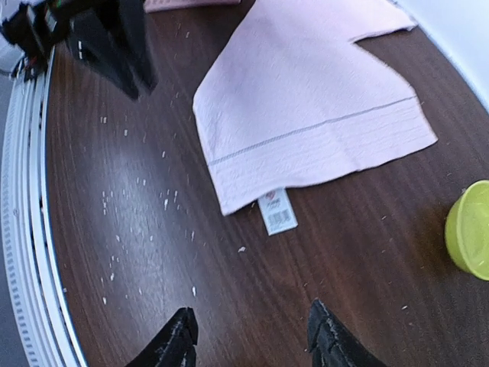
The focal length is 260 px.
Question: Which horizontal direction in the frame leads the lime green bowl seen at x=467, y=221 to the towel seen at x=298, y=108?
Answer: Left

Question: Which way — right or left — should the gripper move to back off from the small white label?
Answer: Left

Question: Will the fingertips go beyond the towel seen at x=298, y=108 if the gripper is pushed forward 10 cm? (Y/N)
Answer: N

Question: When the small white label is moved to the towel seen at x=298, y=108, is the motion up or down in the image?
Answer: Up

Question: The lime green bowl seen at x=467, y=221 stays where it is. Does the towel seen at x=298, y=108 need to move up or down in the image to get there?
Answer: Down

